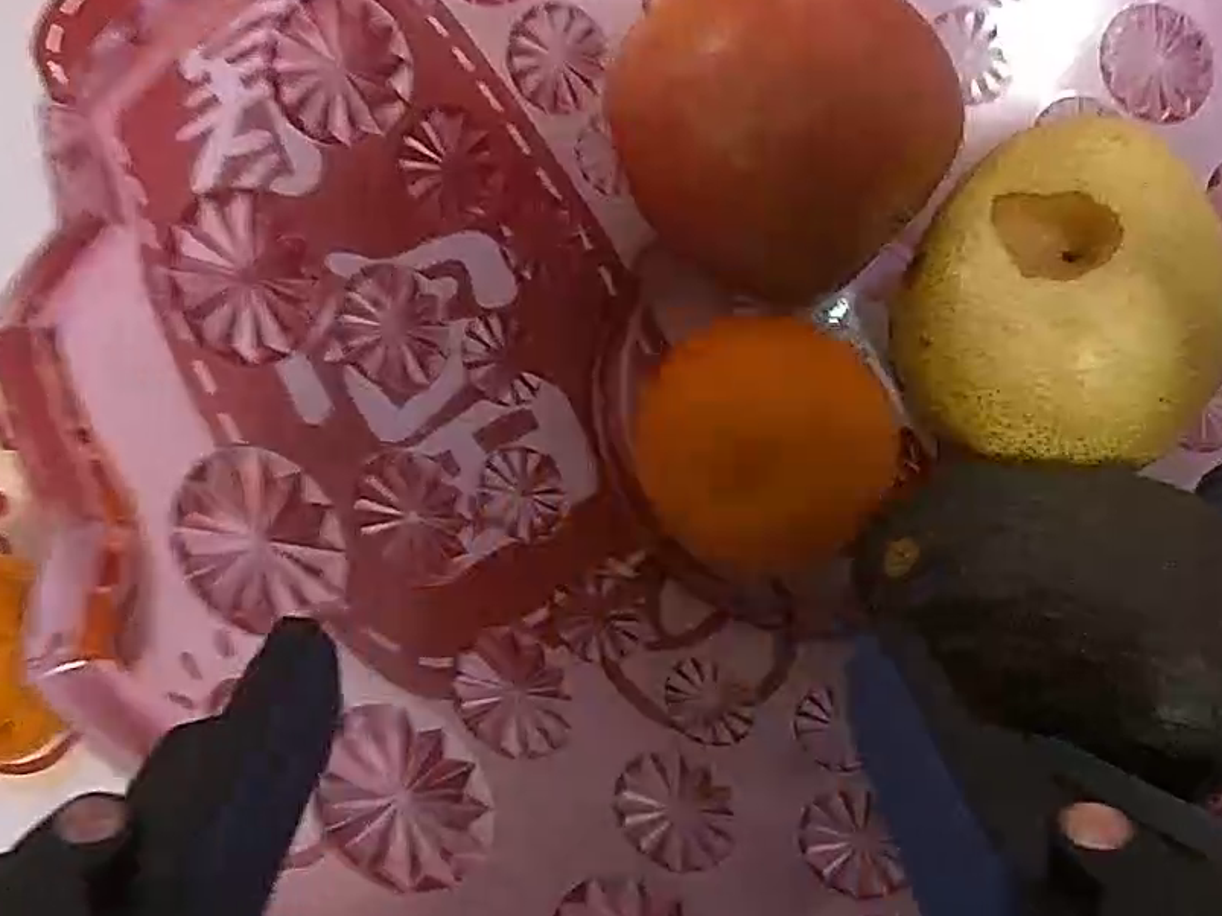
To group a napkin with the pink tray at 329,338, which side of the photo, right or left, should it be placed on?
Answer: left
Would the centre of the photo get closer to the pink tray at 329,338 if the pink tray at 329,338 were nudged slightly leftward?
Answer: no
